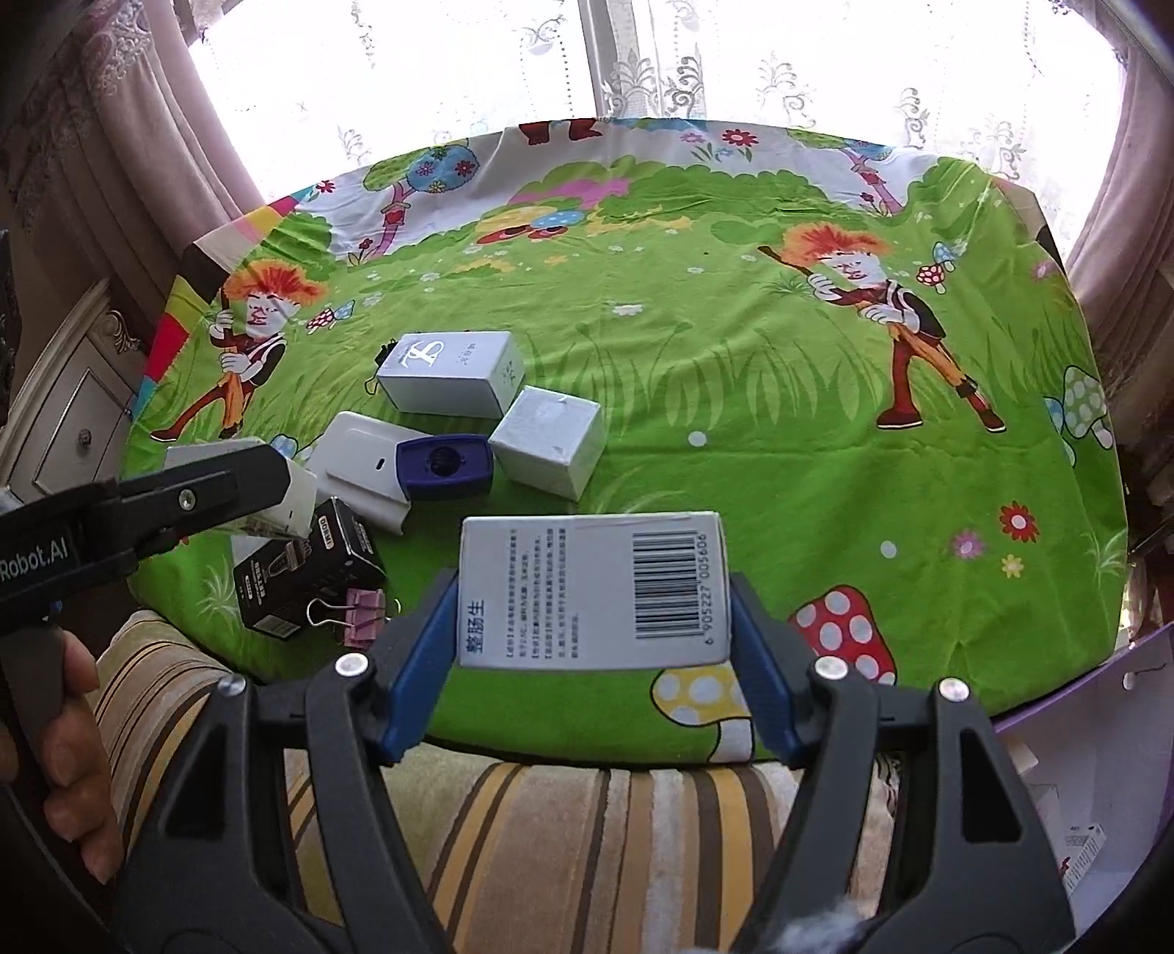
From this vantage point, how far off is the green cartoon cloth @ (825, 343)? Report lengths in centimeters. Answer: The camera is 27.5 cm from the green cartoon cloth @ (825, 343).
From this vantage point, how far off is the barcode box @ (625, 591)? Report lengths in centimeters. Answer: The camera is 10.5 cm from the barcode box @ (625, 591).
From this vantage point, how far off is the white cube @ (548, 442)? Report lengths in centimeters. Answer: The camera is 21.3 cm from the white cube @ (548, 442).
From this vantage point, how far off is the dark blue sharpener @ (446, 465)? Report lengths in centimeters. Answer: The camera is 22.0 cm from the dark blue sharpener @ (446, 465).
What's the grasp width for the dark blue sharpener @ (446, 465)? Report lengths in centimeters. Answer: 3.3 cm, roughly.
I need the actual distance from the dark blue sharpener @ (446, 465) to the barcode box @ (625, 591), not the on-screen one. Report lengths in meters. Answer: Just about 0.144 m.
